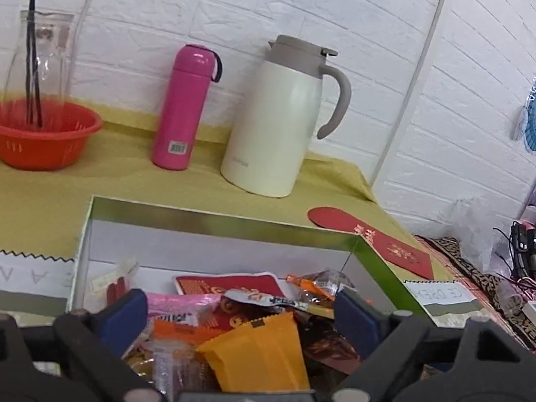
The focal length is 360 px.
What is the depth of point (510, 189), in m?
1.020
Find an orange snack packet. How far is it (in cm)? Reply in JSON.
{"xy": [259, 356], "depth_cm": 20.3}
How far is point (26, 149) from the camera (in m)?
0.384
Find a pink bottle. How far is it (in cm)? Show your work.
Pixel: (185, 106)
Edge pixels: (163, 101), (202, 113)
Span in the image = sqrt((202 - 163)^2 + (113 - 101)^2) = 41 px
Real span: about 6.3 cm
Depth = focal length * real span / span in the image = 360 * 6.3 / 41 = 55.3 cm
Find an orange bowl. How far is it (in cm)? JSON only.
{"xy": [40, 135], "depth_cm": 37.2}
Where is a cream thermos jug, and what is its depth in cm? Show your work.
Pixel: (281, 118)
Edge pixels: (251, 193), (322, 46)
Span in the image = sqrt((322 - 251)^2 + (193 - 46)^2) = 163 px
Real span: about 26.4 cm
Depth = focal length * real span / span in the image = 360 * 26.4 / 163 = 58.3 cm
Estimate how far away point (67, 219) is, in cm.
34.9
